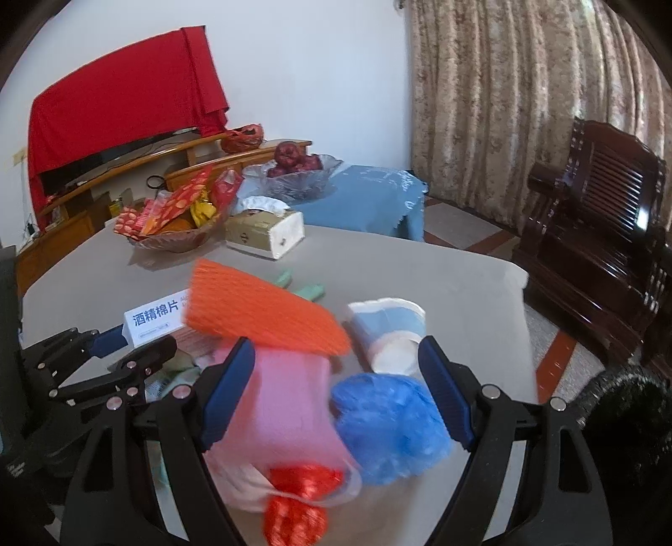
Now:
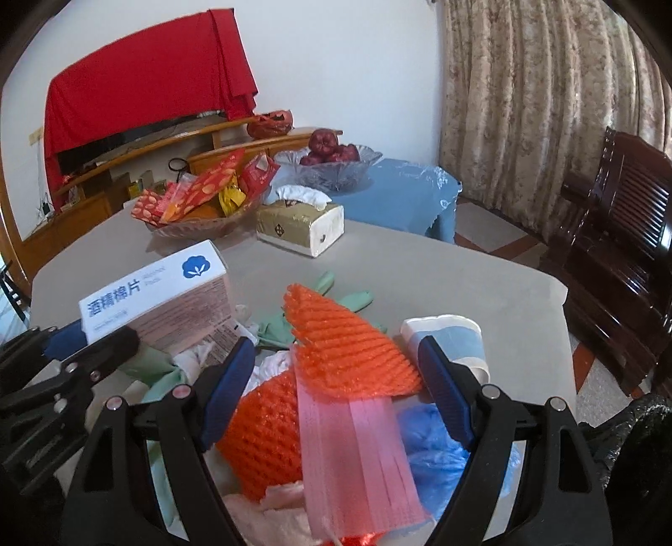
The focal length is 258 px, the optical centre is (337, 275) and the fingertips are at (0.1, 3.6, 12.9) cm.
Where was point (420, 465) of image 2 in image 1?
[353, 424]
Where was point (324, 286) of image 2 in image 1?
[281, 282]
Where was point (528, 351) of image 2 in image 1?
[479, 329]
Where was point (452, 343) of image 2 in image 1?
[388, 321]
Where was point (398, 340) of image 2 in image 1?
[345, 323]
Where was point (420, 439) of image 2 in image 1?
[352, 401]
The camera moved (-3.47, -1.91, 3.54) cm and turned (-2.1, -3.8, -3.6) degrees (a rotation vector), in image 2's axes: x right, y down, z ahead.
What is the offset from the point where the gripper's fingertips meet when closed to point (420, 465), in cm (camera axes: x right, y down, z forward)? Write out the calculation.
Same point in image 1: (353, 424)
Lens distortion: too large to triangulate
Depth by eye ≈ 11.8 cm
Right of the camera ≈ 5.0 cm
Down from the camera ≈ 11.4 cm
From the fingertips = (right, down, depth) - fingertips = (5.0, 11.4, 11.8) - (0.1, 3.6, 12.9) = (4.9, 7.8, -1.1) cm
Between the fingers? no
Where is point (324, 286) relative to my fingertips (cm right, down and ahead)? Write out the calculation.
Same point in image 1: (281, 282)
Lens distortion: small
With the camera's turn undone = (281, 282) rotated by (2.1, 3.8, 3.6) degrees = (299, 270)
Shift in x = 299 - 324 = -25 px
Pixels from centre = 299 - 337 = -38 px
Depth = (focal length × move right - pixels from centre × move ahead) / shift = (258 × (-3.47) - (-38) × 3.54) / (-25) = (-895.26 - (-134.52)) / (-25) = -760.74 / (-25) = 30.4 cm
Right of the camera = (x - centre x) × depth / focal length = (324 - 337) × 30.4 / 258 = -1.5 cm
Down from the camera = (y - centre y) × depth / focal length = (286 - 275) × 30.4 / 258 = 1.3 cm
From the fingertips = (right, down, depth) - fingertips = (-1.5, 1.3, 30.4) - (0.1, 3.6, 12.9) = (-1.6, -2.3, 17.5) cm
Between the fingers? no
